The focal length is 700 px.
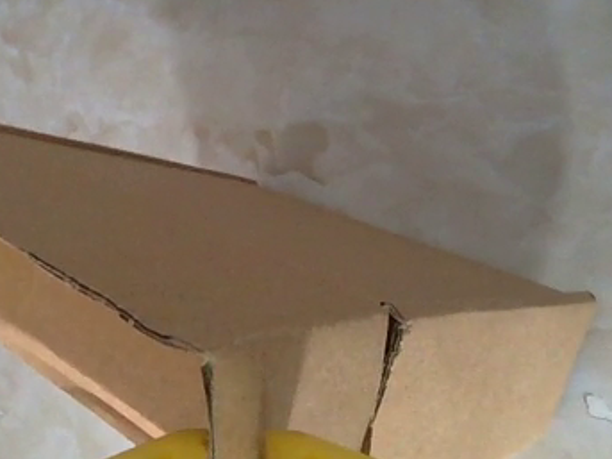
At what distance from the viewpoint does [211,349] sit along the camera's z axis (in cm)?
7.9

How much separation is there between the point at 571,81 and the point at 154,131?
0.662 ft

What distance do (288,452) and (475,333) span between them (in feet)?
0.27

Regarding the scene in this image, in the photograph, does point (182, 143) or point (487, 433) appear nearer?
point (487, 433)

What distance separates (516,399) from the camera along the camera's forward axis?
0.20 m

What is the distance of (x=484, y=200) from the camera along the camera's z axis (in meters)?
0.28

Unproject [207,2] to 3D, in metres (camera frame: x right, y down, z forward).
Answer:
(-0.051, -0.117, 0.354)

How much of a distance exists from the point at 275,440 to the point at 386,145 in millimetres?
226

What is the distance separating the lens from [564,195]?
265mm

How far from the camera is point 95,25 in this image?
39.3 cm

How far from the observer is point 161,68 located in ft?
1.20

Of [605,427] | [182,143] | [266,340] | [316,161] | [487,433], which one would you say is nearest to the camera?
[266,340]

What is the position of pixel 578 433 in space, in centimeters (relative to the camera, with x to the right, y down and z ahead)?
(9.4, 7.0, 25.6)

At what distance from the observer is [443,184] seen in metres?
0.29

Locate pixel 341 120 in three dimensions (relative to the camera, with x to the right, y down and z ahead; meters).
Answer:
(0.015, -0.048, 0.311)

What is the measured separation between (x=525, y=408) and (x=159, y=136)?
226mm

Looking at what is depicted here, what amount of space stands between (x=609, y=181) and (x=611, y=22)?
58mm

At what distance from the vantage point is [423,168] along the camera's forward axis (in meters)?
0.29

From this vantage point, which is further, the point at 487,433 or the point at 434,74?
the point at 434,74

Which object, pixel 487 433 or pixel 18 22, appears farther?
pixel 18 22

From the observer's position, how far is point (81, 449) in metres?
0.37

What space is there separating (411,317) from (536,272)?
0.15 m

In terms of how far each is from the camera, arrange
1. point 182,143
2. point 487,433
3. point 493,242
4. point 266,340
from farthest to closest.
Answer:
1. point 182,143
2. point 493,242
3. point 487,433
4. point 266,340
